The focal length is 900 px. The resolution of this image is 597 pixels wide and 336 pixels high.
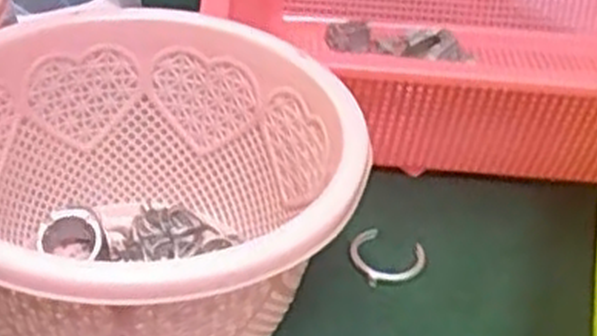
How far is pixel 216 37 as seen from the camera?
13.58 inches

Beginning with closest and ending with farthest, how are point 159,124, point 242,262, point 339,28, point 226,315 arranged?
point 242,262, point 226,315, point 159,124, point 339,28

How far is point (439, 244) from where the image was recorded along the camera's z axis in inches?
15.46

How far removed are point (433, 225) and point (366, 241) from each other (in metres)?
0.04

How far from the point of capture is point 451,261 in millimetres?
384

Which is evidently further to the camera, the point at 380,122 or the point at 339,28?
the point at 339,28

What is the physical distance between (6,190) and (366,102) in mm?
151

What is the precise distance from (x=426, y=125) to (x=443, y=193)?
0.04 metres

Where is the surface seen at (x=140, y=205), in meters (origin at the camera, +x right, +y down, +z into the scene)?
(-0.066, 0.016, 0.376)

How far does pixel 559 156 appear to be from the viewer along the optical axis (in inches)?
16.19

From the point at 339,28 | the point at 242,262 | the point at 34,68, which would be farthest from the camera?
the point at 339,28

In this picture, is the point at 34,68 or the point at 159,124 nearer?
the point at 34,68

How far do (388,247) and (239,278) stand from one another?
15.5 centimetres

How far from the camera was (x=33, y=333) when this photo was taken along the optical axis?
0.882 feet

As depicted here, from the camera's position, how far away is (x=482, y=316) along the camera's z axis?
36.1 centimetres

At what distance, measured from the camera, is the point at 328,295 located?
362mm

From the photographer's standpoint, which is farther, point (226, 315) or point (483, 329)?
point (483, 329)

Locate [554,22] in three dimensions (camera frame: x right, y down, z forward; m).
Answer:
(0.152, -0.087, 0.546)

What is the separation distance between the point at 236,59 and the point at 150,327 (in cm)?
12.7

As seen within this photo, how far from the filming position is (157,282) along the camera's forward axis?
235 mm

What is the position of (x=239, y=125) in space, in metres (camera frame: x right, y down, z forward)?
(-0.024, -0.017, 0.362)

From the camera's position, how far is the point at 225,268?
0.24 meters

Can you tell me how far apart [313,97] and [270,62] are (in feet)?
0.08
